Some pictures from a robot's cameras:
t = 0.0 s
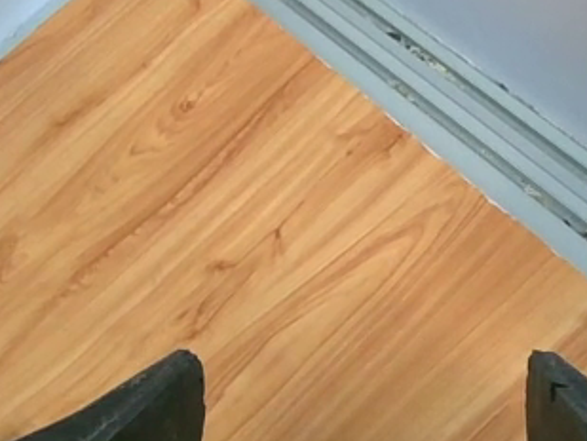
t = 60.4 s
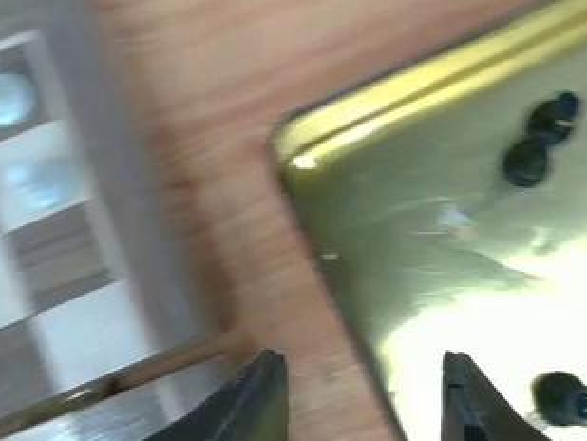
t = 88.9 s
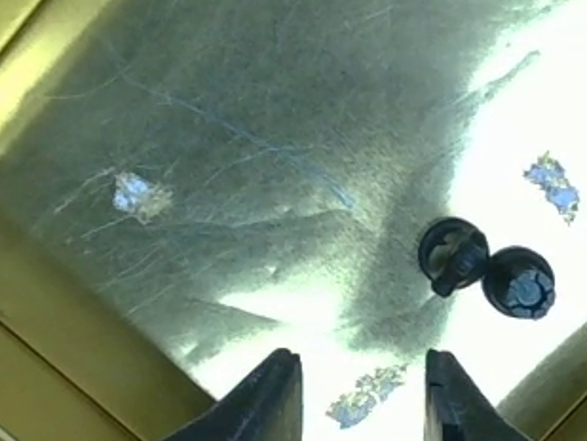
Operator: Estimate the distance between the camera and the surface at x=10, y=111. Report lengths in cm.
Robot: 21.8
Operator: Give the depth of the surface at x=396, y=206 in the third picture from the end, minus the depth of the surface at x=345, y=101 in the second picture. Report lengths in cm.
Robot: 19.8
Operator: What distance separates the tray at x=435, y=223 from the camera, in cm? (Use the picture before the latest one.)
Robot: 29.5
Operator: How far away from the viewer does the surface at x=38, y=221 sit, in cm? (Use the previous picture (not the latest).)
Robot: 28.5
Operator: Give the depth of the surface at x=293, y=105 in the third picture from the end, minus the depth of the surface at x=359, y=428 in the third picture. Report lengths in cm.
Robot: 32.6
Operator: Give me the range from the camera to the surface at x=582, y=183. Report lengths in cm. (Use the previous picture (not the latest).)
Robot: 29.1
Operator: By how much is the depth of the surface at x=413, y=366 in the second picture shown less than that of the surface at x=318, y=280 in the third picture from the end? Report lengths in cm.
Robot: 18.9
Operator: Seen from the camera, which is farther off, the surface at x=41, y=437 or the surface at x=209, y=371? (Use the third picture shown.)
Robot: surface at x=209, y=371
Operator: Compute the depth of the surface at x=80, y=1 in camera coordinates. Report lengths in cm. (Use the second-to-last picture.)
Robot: 29.7
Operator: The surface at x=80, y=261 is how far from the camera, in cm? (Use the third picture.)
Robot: 21.9
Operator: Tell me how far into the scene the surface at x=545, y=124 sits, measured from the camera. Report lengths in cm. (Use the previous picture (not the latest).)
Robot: 29.1
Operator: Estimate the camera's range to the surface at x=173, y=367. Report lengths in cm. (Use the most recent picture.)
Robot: 21.9
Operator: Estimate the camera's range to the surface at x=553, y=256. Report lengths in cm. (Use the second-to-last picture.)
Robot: 28.9
